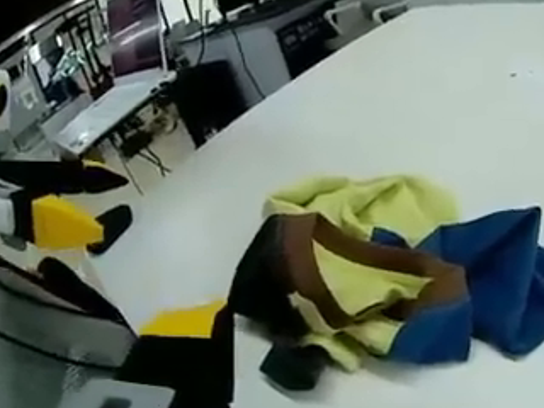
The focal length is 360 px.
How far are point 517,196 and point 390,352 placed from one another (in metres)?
0.196

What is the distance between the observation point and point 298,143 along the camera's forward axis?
52.2 centimetres

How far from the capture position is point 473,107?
0.414 m

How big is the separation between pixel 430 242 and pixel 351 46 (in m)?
0.740

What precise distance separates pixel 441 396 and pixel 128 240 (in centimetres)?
45.8

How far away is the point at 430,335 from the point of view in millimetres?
200

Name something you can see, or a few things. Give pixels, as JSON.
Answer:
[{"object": "mesh chair", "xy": [22, 356]}]

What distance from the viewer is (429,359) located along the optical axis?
202 mm

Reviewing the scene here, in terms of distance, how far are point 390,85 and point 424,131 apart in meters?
0.182

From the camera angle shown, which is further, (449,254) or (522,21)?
(522,21)

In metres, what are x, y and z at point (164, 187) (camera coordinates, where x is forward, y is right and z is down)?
(0.597, -0.187, -0.022)

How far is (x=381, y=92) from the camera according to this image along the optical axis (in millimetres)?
556

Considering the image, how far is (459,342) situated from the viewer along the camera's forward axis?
198mm

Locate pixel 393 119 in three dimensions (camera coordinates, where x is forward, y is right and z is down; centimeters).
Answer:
(47.1, 16.8, -11.8)

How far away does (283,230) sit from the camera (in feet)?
0.757

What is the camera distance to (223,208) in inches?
18.42

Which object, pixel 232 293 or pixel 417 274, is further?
pixel 232 293

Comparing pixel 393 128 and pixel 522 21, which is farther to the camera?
pixel 522 21
